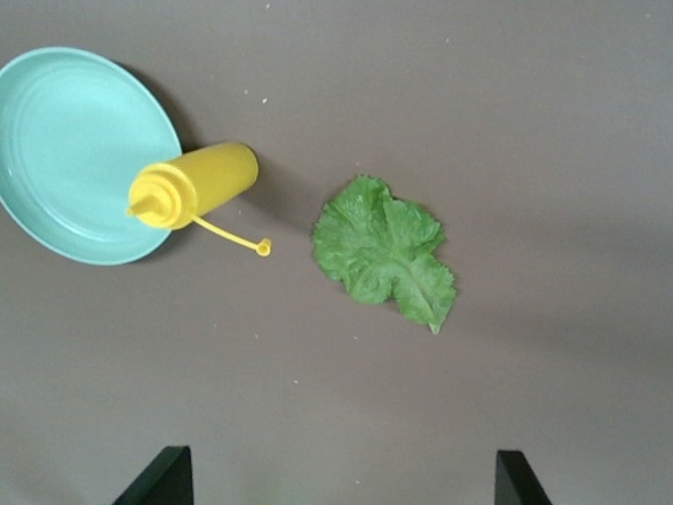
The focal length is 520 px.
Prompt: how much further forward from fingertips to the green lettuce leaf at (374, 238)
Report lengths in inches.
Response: about 13.0 inches

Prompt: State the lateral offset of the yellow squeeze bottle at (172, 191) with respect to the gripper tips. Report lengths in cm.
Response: 12.8 centimetres to the left

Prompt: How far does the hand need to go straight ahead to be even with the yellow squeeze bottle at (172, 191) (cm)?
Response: about 19.6 centimetres

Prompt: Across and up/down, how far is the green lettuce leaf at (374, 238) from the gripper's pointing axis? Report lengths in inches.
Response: 0.2 inches to the right, then 2.2 inches up

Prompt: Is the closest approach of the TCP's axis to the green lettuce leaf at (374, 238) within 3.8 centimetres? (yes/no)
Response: no

